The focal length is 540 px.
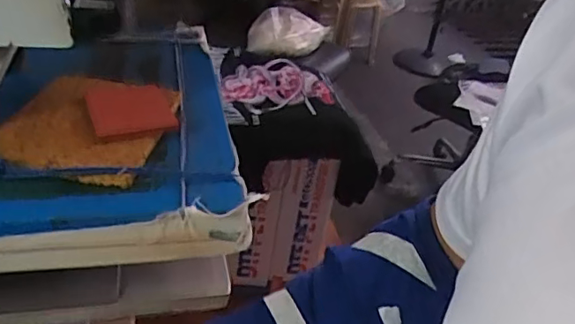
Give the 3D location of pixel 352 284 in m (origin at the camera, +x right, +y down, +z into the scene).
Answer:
(0.045, 0.085, 0.376)

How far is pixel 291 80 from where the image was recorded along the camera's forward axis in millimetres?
1546

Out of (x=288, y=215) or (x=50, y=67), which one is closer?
(x=50, y=67)

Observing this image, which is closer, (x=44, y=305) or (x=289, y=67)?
(x=44, y=305)

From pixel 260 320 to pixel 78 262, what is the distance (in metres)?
0.17

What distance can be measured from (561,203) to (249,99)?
4.254ft

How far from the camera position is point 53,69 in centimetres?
62.3

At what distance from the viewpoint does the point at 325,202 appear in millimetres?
1677

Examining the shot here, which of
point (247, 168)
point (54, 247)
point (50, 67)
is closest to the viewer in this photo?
point (54, 247)

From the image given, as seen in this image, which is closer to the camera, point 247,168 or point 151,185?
point 151,185

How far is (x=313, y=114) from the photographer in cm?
145.4

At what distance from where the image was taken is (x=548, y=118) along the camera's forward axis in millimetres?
201

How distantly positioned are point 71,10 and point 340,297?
1.092 ft

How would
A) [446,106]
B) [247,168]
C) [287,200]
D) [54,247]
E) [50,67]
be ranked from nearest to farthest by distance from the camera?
[54,247]
[50,67]
[247,168]
[287,200]
[446,106]

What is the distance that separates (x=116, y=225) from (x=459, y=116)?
5.723 feet

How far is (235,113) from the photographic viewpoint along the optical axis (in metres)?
1.38

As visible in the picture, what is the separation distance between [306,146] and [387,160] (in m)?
1.33

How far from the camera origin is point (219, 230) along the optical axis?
0.47m

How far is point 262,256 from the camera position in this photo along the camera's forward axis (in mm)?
1672

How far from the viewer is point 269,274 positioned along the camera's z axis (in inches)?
68.13

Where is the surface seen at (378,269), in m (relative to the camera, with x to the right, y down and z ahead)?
(0.064, 0.075, 0.376)

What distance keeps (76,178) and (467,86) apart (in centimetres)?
198.7

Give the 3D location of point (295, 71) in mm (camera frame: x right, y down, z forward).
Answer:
(26, -268, 1614)
